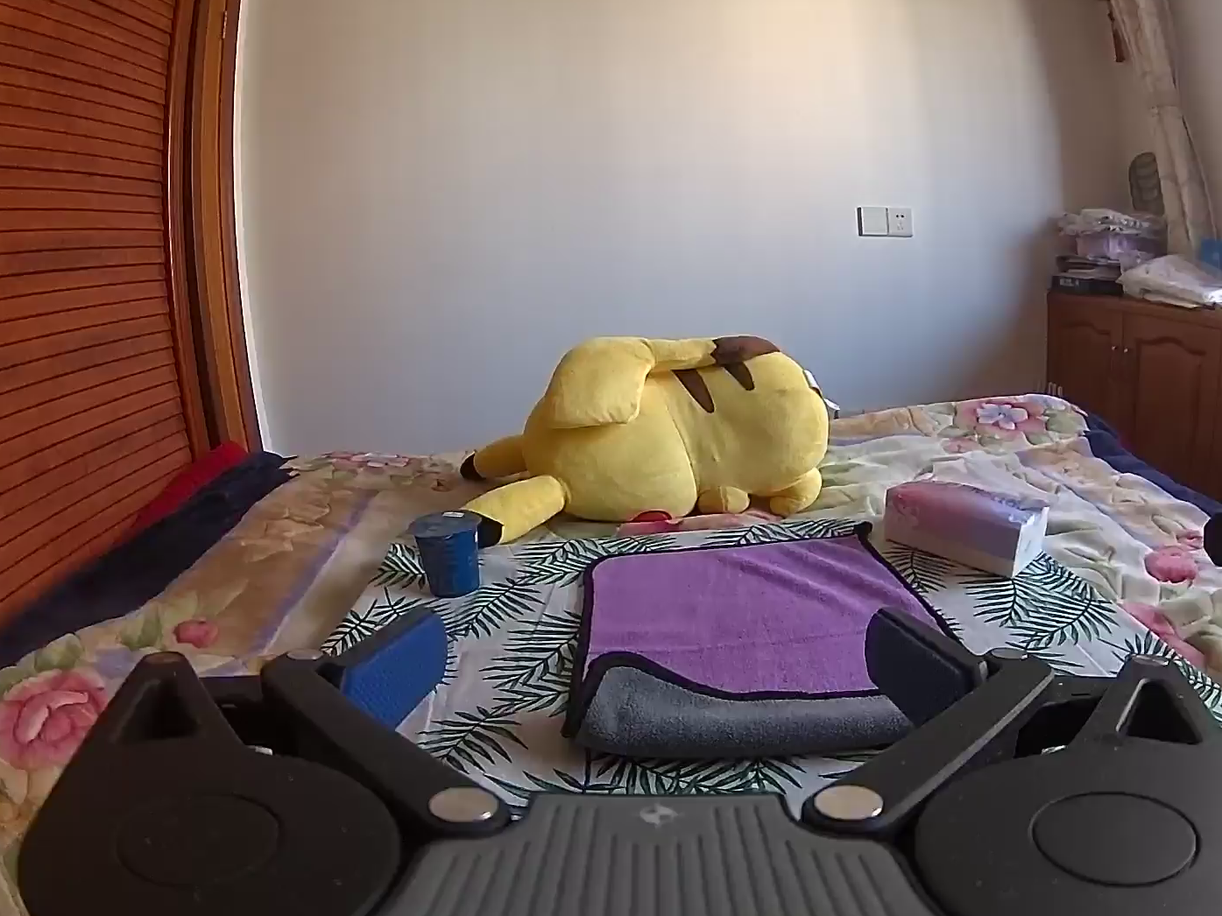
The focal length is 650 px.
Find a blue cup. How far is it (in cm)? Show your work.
Location: (449, 553)
Edge pixels: (446, 512), (446, 598)
Apparent size = 598 - 512 = 86 px
True size: about 8.0 cm
Depth = focal length * true size / apparent size = 650 * 8.0 / 86 = 60.5 cm
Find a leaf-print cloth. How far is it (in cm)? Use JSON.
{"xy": [497, 627], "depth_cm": 51.8}
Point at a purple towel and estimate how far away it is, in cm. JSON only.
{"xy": [743, 609], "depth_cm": 52.3}
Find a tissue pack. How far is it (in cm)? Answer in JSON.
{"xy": [966, 526], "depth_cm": 56.9}
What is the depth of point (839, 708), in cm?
37.4
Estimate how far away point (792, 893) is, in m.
0.049
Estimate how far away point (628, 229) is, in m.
1.693
